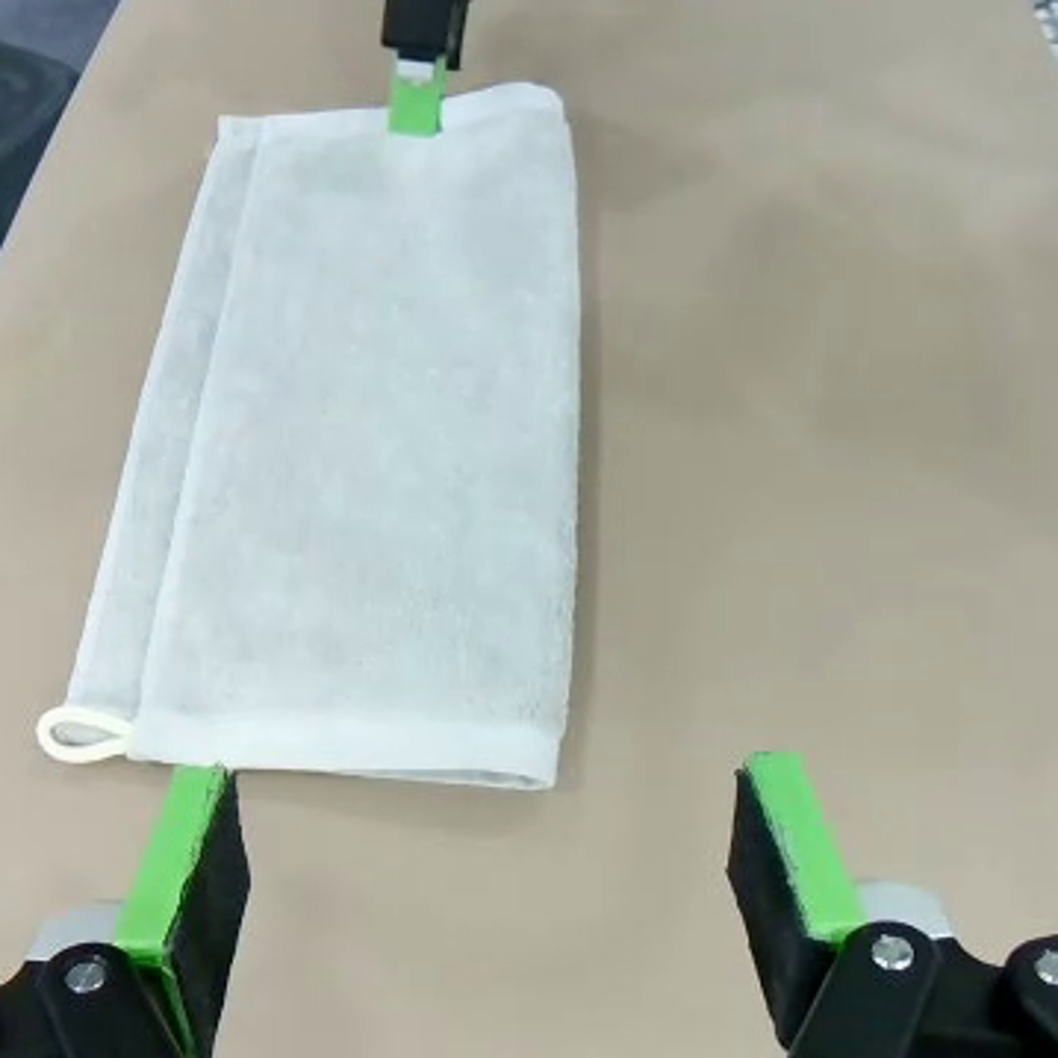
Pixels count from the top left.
For my lab report, what is the width of the cloth seen at x=337, y=582? Report lengths in millimeters. -> 188 mm
